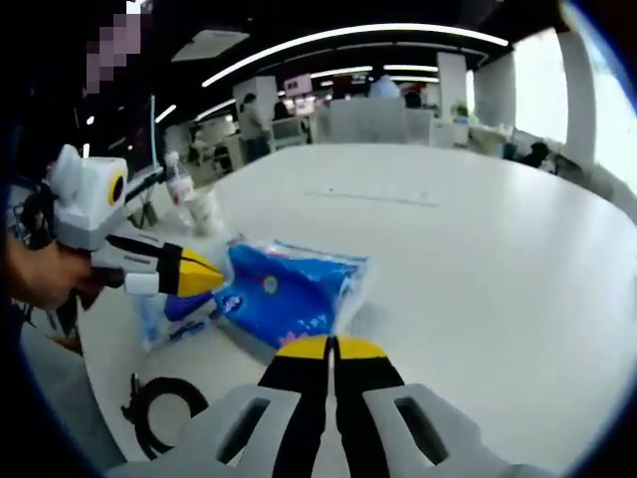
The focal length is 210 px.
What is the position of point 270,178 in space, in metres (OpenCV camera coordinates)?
(-0.176, -0.194, 0.604)

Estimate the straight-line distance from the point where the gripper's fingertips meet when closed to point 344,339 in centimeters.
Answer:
3.0

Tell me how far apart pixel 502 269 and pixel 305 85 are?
11.888ft

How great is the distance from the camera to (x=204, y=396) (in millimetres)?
131

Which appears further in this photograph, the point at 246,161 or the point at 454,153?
the point at 246,161

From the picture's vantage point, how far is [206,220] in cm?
35.7

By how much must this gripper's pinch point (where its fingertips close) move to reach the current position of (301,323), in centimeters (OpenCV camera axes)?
(-3.1, 0.4, 1.9)

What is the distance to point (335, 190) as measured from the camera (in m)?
0.456

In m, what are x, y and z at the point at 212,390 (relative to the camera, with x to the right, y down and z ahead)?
(-0.107, 0.137, 0.137)

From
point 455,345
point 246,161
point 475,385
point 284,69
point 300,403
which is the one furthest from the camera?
point 284,69

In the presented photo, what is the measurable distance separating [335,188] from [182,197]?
0.346 metres

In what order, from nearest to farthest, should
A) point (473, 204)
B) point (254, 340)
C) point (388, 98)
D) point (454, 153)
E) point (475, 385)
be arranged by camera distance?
1. point (475, 385)
2. point (254, 340)
3. point (473, 204)
4. point (454, 153)
5. point (388, 98)

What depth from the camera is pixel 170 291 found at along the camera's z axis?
0.138m

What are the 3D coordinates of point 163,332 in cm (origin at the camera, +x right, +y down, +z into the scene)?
(-20.4, 11.1, 18.4)

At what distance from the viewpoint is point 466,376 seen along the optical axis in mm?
123

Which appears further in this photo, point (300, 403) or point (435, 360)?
point (435, 360)

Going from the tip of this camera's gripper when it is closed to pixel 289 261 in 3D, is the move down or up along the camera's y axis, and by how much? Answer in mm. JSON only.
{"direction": "up", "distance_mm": 40}

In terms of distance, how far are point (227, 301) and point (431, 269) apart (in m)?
0.228

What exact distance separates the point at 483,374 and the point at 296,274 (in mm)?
190

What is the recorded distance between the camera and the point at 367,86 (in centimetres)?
252.1

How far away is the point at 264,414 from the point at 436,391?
148mm

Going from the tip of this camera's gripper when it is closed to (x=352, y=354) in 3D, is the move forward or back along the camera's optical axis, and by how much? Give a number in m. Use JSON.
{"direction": "back", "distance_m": 0.044}

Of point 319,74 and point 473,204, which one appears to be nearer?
point 473,204

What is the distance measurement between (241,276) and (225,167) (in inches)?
180.55

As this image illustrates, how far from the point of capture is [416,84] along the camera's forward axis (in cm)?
406.4

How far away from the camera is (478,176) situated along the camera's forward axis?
1.540ft

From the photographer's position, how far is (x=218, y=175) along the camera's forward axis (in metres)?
3.764
